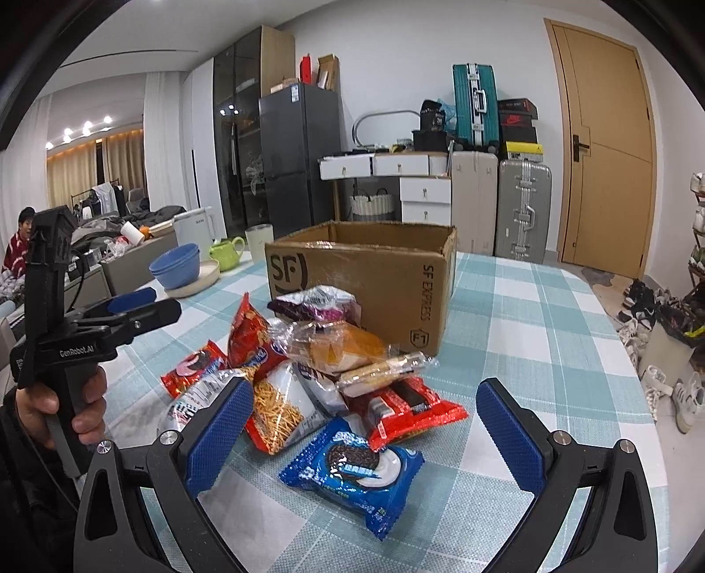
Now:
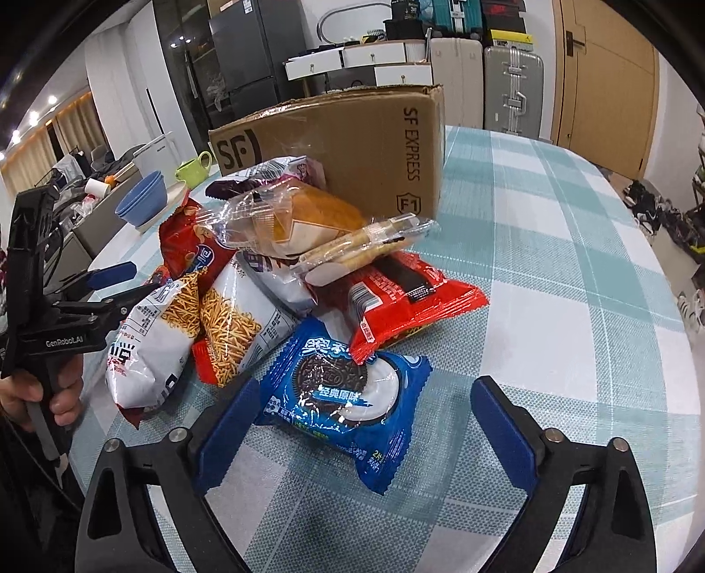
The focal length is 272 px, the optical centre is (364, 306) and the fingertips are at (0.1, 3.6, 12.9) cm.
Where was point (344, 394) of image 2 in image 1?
[362, 470]
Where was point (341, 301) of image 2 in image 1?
[362, 408]
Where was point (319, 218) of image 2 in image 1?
[356, 349]
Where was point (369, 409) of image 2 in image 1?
[379, 480]
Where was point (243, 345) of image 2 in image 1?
[290, 428]
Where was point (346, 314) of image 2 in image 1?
[365, 417]
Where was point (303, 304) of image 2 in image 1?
[336, 407]
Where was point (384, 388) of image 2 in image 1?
[390, 468]
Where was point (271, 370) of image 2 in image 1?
[306, 449]
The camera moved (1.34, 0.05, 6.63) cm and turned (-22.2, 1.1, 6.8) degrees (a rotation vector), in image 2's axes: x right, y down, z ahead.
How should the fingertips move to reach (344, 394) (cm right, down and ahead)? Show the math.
Match in image 1: (362, 470)
Lens distortion: too large to triangulate
Estimated depth ~ 12.1 cm
Right of the camera = (x - centre x) * depth / focal length = (344 - 364) * 12.1 / 272 = -0.9 cm
Down from the camera = (y - centre y) * depth / focal length = (394 - 306) * 12.1 / 272 = 3.9 cm
Offset = (right, down, depth) - fingertips = (-0.9, 3.9, 12.1) - (0.1, 3.6, 12.9) = (-1.0, 0.3, -0.8) cm
Between the fingers? yes
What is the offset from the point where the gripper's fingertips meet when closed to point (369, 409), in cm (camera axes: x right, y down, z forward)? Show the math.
Match in image 1: (379, 480)
Lens distortion: too large to triangulate
Estimated depth ~ 11.4 cm
Right of the camera ~ 0.2 cm
Down from the camera ~ 4.5 cm
Offset = (right, down, depth) - fingertips = (0.2, 4.5, 11.4) - (0.1, 3.6, 12.9) = (0.1, 0.9, -1.5) cm
Between the fingers? yes
